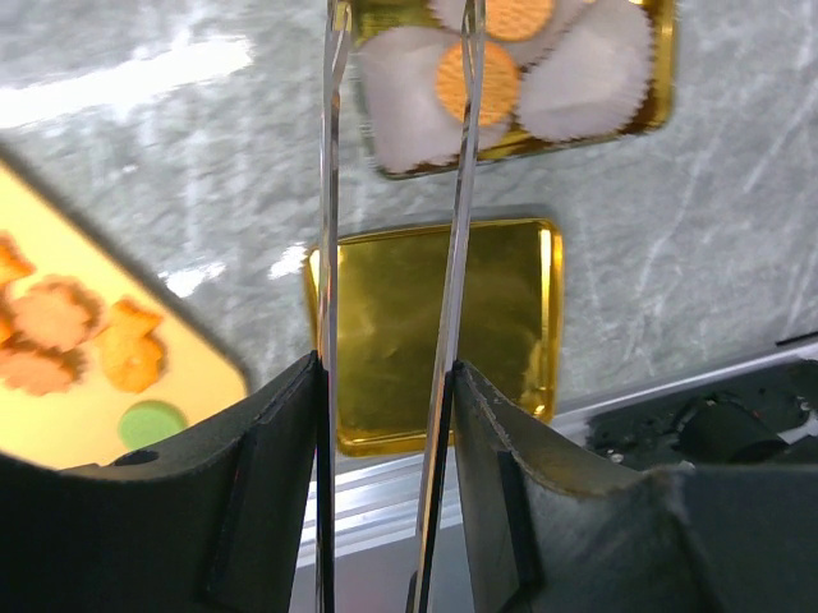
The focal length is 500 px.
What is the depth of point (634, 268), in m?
0.370
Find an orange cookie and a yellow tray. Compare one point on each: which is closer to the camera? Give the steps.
Orange cookie: pixel (513, 19), depth ≈ 27.7 cm
Yellow tray: pixel (60, 428), depth ≈ 35.8 cm
Comparison: 27.7 < 35.8
Closer: orange cookie
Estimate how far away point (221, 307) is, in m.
0.341
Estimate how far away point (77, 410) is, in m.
0.354
